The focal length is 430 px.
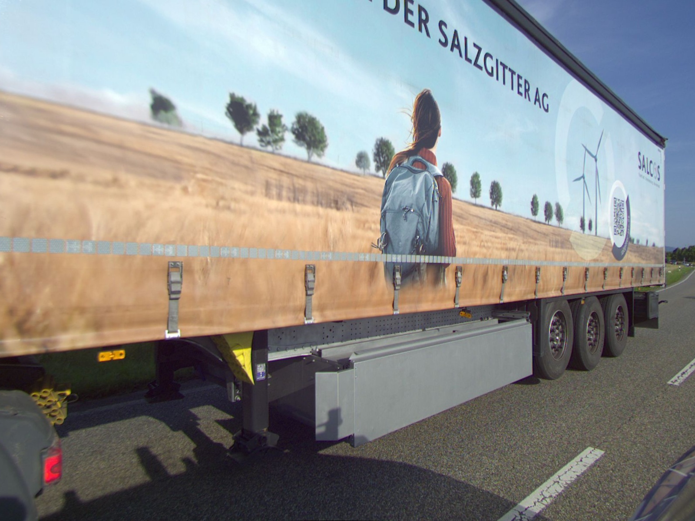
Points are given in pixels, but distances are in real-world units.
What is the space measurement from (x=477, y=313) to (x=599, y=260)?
2.49m

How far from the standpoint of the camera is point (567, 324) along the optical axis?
550 centimetres

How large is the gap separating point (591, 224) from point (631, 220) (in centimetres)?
183

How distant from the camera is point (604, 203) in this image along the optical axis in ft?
20.2

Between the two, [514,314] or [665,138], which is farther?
[665,138]

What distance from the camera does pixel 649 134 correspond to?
26.6 feet

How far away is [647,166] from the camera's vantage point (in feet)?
26.0

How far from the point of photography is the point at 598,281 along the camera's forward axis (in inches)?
236

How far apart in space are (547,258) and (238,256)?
3.76 meters

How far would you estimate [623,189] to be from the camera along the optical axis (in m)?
6.64

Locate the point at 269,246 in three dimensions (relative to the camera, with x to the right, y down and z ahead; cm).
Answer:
(-41, -7, 226)

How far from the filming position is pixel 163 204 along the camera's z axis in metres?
2.27

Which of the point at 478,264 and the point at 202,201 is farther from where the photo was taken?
the point at 478,264

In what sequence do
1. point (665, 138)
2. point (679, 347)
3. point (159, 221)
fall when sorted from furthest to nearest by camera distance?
point (665, 138), point (679, 347), point (159, 221)

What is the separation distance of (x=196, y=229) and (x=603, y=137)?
604 centimetres

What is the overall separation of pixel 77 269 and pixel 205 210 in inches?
27.4

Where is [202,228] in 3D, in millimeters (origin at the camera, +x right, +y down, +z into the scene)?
(-855, -184, 2512)

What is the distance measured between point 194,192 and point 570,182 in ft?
15.2

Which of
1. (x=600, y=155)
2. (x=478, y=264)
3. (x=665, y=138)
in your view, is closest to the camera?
(x=478, y=264)

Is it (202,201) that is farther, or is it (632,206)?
(632,206)

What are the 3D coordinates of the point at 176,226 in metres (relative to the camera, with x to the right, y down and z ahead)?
(-0.91, -0.17, 2.27)

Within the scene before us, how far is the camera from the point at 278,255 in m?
2.33

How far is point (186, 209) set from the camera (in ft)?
7.38
